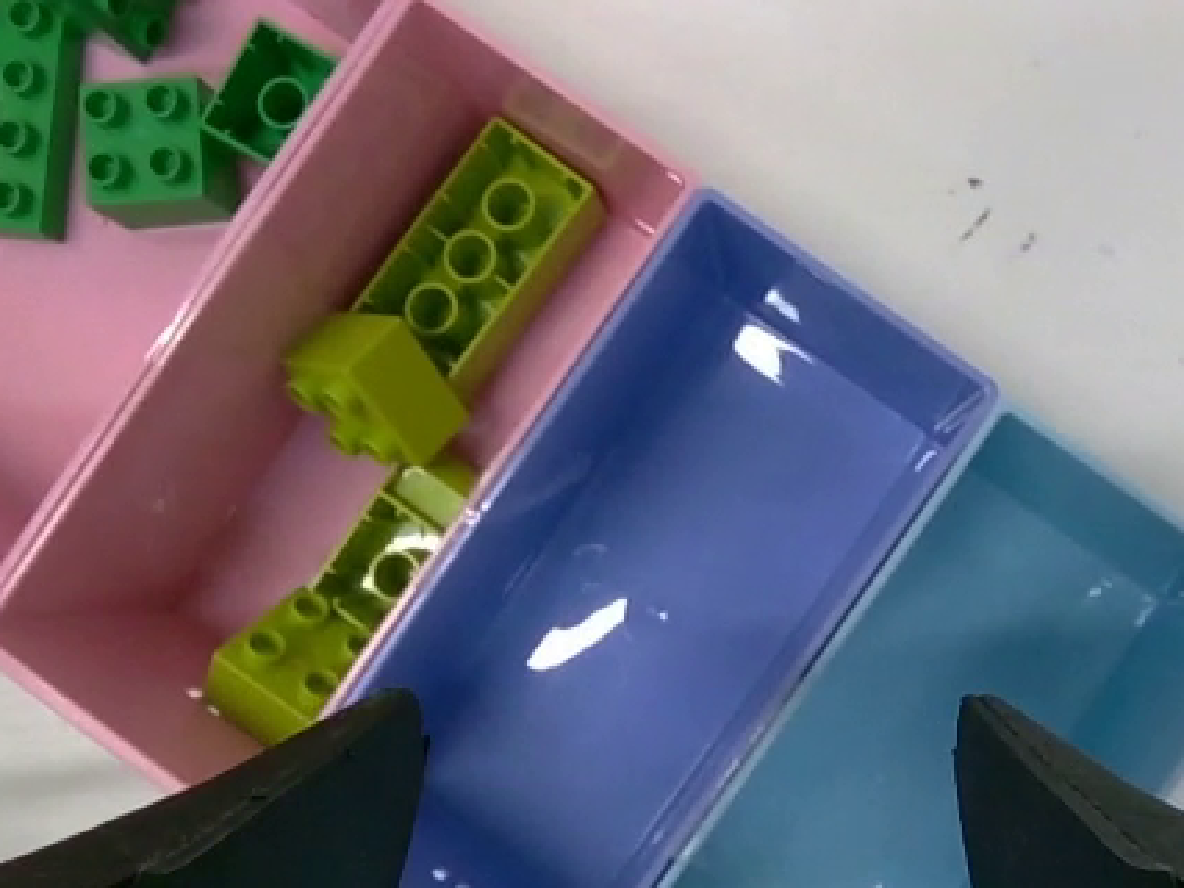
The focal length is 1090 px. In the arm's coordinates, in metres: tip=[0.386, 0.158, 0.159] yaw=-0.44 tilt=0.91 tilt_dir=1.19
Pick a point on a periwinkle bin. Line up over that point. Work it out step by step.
Periwinkle bin: pixel (647, 620)
Going straight down, the gripper lands at: (744, 673)
Gap right in the image ≈ -0.025 m
Gap up in the image ≈ 0.014 m
Image right, in the arm's axes = (cos(yaw), sin(yaw)) = (cos(-0.44), sin(-0.44)) = (0.905, -0.426)
Image up, in the arm's axes = (-sin(yaw), cos(yaw)) = (0.426, 0.905)
Move = gap right × image right + gap up × image up = -0.025 × (0.905, -0.426) + 0.014 × (0.426, 0.905) = (-0.017, 0.023) m
New position = tip + move = (0.386, 0.158) + (-0.017, 0.023) = (0.369, 0.181) m
Length of the move = √((-0.017)² + 0.023²) = 0.029 m
Already lined up (within 0.02 m)? 0.029 ≥ 0.02, so no
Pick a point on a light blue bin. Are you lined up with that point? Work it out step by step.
Light blue bin: pixel (847, 783)
Going straight down, the gripper lands at: (744, 673)
Gap right in the image ≈ 0.028 m
Gap up in the image ≈ -0.029 m
Image right, in the arm's axes = (cos(yaw), sin(yaw)) = (cos(-0.44), sin(-0.44)) = (0.905, -0.426)
Image up, in the arm's axes = (-sin(yaw), cos(yaw)) = (0.426, 0.905)
Move = gap right × image right + gap up × image up = 0.028 × (0.905, -0.426) + (-0.029) × (0.426, 0.905) = (0.013, -0.038) m
New position = tip + move = (0.386, 0.158) + (0.013, -0.038) = (0.399, 0.120) m
Length of the move = √(0.013² + (-0.038)²) = 0.040 m
Lined up (within 0.02 m)? 0.040 ≥ 0.02, so no
